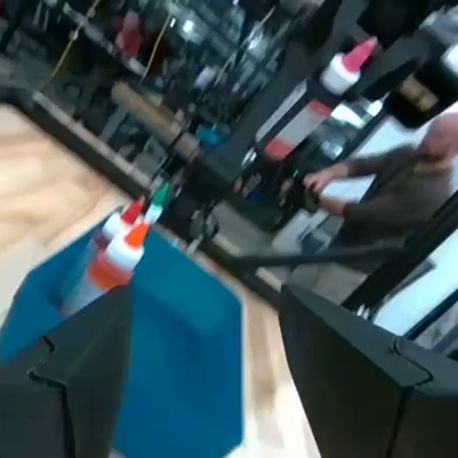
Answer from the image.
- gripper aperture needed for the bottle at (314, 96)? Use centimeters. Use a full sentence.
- The span of the bottle at (314, 96) from edge to edge is 3.2 cm.
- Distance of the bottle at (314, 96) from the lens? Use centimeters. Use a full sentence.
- From the lens, the bottle at (314, 96) is about 32.9 cm away.
